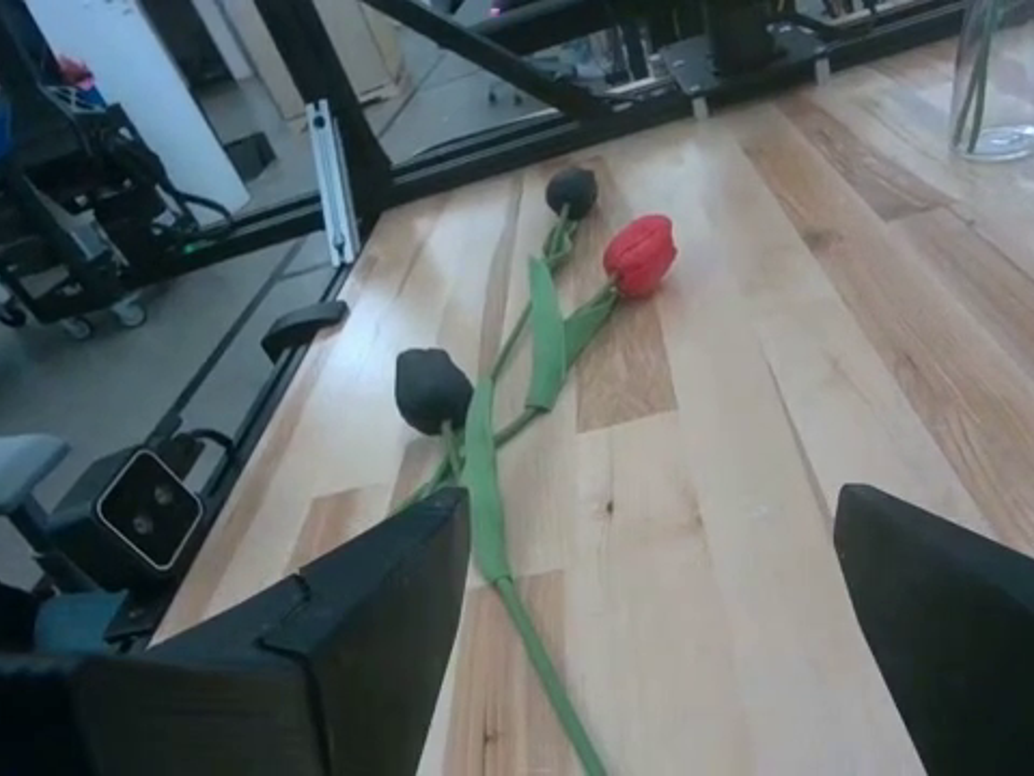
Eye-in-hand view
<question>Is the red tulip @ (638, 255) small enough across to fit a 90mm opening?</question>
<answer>yes</answer>
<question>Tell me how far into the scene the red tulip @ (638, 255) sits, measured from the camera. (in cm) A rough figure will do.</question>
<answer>38cm</answer>
